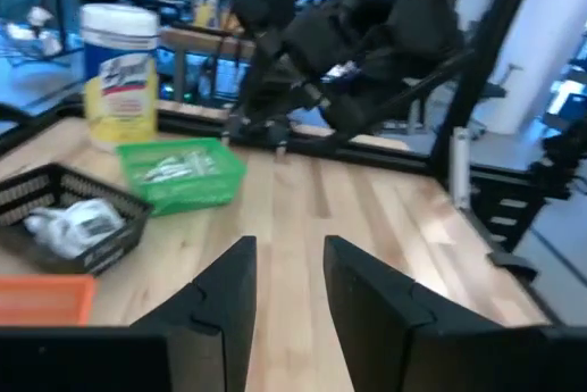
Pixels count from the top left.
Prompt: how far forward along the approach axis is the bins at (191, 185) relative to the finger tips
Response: Still 13.9 in.

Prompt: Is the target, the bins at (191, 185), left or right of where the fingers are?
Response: Left, no doubt.

